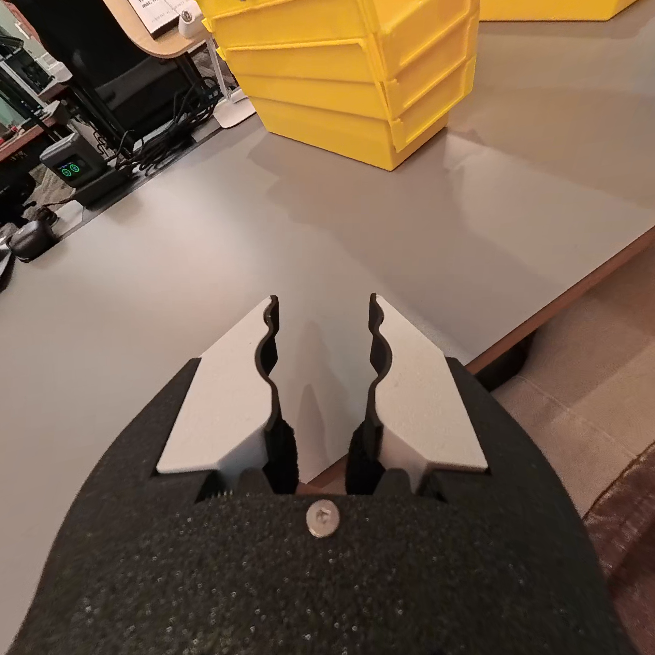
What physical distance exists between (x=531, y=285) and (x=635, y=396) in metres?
0.10

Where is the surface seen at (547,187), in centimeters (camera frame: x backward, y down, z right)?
(-19.9, -10.1, 16.0)

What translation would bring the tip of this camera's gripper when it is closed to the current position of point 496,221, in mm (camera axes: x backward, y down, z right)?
(-47, -63, 123)

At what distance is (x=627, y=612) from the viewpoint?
13.1cm

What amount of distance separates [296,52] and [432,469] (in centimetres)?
32.6

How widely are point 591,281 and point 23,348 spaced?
0.57 metres

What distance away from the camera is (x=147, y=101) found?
1.41m

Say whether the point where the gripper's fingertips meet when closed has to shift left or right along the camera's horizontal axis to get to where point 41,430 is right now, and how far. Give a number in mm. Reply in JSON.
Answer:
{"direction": "left", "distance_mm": 264}

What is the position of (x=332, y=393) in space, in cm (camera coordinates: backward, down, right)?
(-17.7, 4.2, 0.3)

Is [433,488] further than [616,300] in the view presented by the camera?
No

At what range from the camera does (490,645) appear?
0.04 meters

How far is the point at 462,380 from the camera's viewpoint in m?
0.09

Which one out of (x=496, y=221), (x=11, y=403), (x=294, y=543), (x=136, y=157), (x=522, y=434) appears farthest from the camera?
(x=136, y=157)

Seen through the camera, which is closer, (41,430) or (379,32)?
(379,32)

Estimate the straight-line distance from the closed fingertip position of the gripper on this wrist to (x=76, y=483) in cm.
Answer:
24.0

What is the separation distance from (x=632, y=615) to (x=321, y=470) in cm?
16.0

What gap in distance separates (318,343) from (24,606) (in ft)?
0.82

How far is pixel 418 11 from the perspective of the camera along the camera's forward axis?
18.4cm

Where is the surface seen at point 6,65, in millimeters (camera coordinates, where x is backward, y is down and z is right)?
(-3112, -2969, -3630)

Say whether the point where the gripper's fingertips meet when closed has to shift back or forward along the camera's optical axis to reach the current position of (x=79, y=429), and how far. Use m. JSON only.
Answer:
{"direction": "forward", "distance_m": 0.084}

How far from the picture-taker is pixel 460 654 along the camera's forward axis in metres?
0.04

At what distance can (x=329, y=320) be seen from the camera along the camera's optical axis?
20.6 cm

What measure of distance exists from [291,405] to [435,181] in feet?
0.74

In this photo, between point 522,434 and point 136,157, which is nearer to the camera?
point 522,434

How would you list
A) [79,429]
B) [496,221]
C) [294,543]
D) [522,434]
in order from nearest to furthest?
[294,543], [522,434], [496,221], [79,429]

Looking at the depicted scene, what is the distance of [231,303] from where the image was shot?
253mm

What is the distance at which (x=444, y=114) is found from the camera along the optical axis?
245mm
